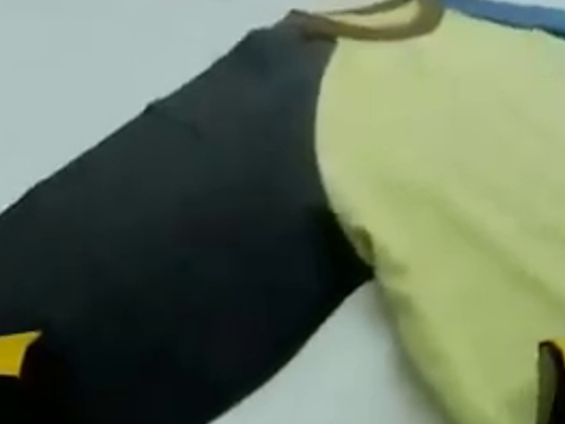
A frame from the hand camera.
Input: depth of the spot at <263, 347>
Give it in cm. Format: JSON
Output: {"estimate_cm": 14.7}
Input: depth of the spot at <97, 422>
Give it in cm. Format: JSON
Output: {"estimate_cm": 12.5}
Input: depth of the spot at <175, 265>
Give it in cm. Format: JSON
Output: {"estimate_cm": 16.5}
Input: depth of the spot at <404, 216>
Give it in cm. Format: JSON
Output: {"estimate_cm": 17.4}
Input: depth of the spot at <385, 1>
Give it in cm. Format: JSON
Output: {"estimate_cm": 34.2}
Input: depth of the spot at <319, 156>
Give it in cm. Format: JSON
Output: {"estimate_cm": 20.3}
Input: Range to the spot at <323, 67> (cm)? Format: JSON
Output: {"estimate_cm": 26.2}
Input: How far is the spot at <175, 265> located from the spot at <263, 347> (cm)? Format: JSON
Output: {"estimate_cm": 4.5}
